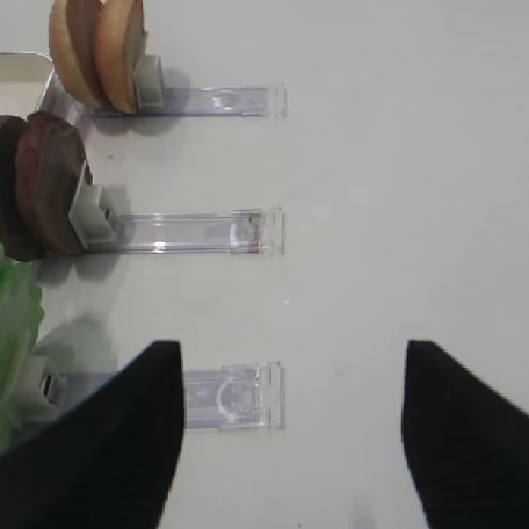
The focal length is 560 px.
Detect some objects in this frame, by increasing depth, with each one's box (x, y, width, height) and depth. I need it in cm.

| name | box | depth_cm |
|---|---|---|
| clear plastic rail | [60, 362, 225, 68] | 33.6 |
| clear plastic rail | [87, 209, 197, 45] | 41.3 |
| toy burger bun | [95, 0, 51, 113] | 42.0 |
| toy burger bun | [49, 0, 60, 109] | 42.4 |
| clear plastic rail | [92, 55, 195, 63] | 48.7 |

